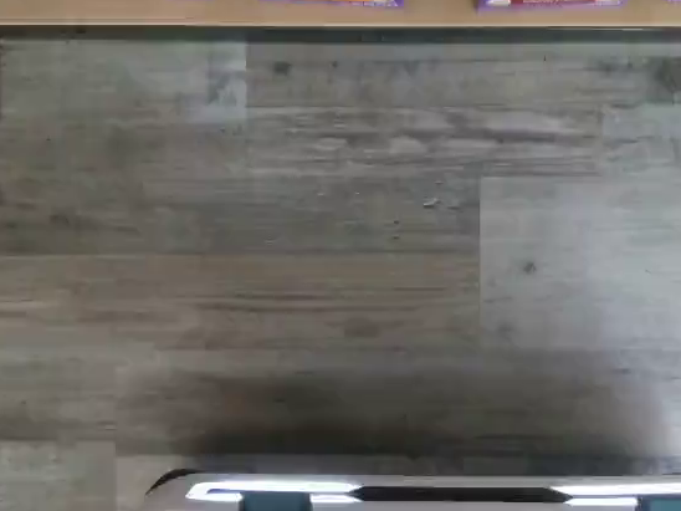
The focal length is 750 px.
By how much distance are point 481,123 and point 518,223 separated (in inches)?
4.42

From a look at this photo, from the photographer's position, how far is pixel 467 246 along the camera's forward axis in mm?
792

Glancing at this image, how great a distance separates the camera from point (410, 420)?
2.602 feet

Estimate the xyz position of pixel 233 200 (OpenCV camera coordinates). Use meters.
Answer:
(-0.115, -0.058, 0.803)

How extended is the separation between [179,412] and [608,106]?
557 millimetres

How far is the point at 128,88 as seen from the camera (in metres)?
0.809

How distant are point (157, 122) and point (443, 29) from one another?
0.318 metres

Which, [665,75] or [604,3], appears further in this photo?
[665,75]

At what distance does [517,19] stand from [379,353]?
362 mm

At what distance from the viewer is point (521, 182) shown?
2.592 feet

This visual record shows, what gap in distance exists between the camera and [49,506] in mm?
810

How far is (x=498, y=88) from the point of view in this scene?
0.793m

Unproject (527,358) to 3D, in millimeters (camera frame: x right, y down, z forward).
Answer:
(198, 109, 788)

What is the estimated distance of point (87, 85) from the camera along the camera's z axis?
81.0 cm

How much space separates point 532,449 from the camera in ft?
2.584

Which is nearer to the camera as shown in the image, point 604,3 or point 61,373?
point 604,3

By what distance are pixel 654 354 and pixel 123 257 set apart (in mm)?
571

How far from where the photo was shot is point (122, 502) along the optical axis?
2.645ft

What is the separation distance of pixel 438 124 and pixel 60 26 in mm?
414

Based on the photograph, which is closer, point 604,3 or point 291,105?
point 604,3

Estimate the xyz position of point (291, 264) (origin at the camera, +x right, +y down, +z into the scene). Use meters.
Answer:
(-0.052, 0.009, 0.800)
